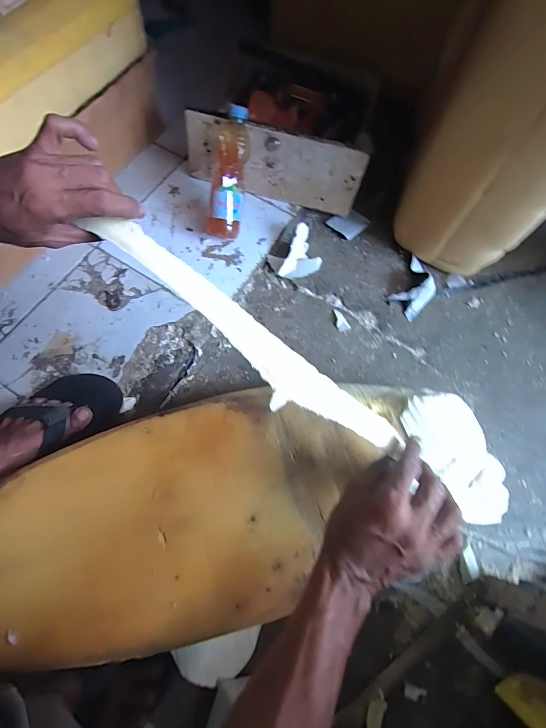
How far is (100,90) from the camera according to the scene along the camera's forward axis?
567mm

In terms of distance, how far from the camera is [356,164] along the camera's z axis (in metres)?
0.638

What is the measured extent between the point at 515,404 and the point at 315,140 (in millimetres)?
594

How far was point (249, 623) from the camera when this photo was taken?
463 millimetres

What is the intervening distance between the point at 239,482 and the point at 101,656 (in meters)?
0.237

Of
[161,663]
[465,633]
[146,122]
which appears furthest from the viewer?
[146,122]

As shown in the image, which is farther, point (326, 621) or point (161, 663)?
point (161, 663)

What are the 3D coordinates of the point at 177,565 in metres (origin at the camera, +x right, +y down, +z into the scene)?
(-0.118, 0.240, 0.454)

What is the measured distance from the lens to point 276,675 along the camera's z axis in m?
0.304

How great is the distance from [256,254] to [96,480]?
1.593 feet

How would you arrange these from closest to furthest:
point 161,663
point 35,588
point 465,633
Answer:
point 35,588 < point 161,663 < point 465,633

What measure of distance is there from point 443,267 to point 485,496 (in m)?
0.433

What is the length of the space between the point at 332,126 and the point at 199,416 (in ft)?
2.352

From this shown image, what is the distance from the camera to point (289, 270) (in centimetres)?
69.8

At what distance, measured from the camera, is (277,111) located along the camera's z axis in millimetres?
730

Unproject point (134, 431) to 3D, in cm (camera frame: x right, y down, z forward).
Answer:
(-19.6, 9.1, 50.4)

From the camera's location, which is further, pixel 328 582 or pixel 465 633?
pixel 465 633

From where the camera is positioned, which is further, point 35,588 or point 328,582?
point 35,588

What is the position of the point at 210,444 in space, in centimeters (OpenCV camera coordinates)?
(-8.9, 10.9, 50.9)

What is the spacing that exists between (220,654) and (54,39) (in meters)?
0.874

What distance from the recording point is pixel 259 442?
1.698 ft

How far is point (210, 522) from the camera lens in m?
0.476

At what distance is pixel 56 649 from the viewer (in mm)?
427
